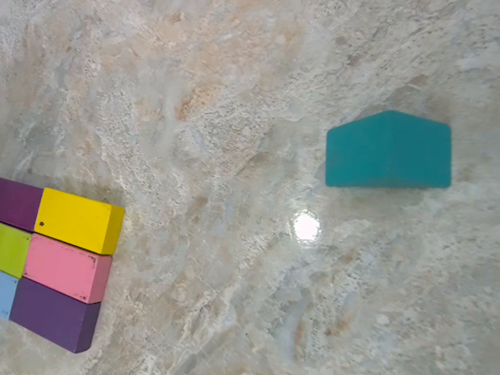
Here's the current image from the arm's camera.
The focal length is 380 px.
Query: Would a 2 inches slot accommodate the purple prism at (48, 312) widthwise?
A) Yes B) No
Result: A) Yes
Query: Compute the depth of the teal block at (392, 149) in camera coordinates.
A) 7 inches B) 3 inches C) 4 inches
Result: A) 7 inches
